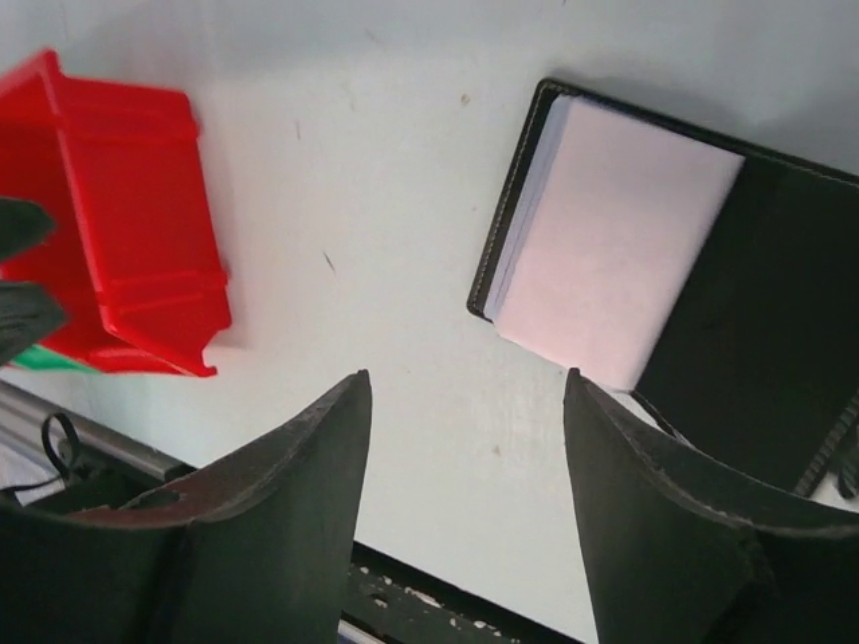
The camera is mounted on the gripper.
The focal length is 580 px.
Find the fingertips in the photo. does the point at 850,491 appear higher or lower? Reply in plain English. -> In the photo, the point at 850,491 appears lower than the fingertips.
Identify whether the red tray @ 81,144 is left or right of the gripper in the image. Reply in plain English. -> To line up with the red tray @ 81,144, the gripper must shift left.
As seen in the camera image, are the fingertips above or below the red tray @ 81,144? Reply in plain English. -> The fingertips appear below the red tray @ 81,144 in the camera image.
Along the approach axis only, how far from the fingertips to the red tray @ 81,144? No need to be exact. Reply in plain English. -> The axial distance from the jaws to the red tray @ 81,144 is 0.17 metres.
